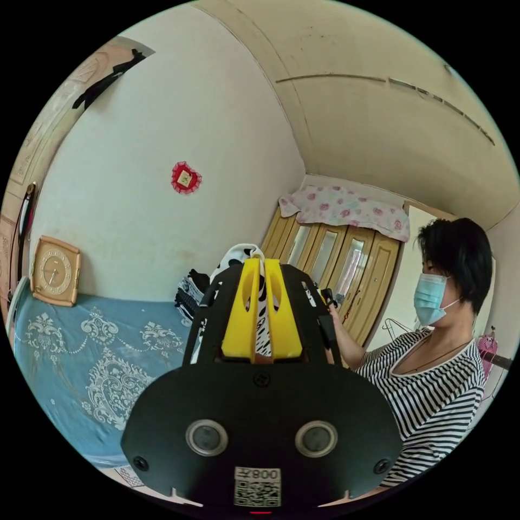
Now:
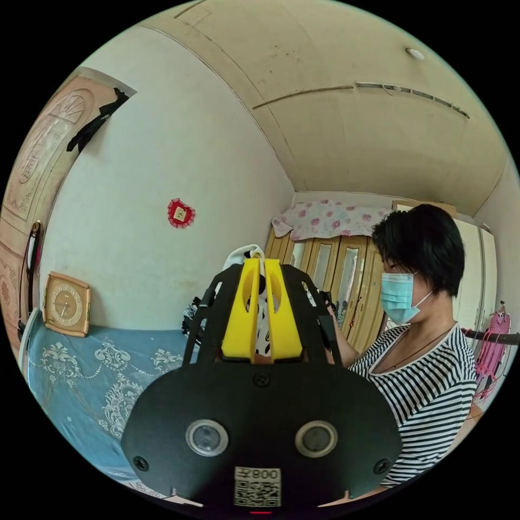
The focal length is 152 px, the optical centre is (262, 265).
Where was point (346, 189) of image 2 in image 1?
[358, 181]
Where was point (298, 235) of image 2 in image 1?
[304, 218]
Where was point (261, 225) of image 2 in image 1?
[268, 202]
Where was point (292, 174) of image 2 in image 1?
[306, 156]
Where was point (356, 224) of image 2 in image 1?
[366, 216]
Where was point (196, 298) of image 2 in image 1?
[193, 271]
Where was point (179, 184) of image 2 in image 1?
[188, 147]
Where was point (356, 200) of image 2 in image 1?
[367, 193]
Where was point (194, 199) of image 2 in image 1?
[201, 165]
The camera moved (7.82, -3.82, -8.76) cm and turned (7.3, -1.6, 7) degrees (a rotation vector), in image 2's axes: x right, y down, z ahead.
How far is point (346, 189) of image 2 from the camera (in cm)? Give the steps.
Match in image 1: (358, 181)
Lens distortion: too large to triangulate
Depth by eye ≈ 319.0 cm
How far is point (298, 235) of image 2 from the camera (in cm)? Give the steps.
Match in image 1: (304, 218)
Lens distortion: small
Without the rotation = (304, 218) rotated by (-7.3, 1.6, -7) degrees = (302, 233)
Shift in x = 302 - 298 = 4 px, too small to triangulate
Depth by eye ≈ 260.7 cm
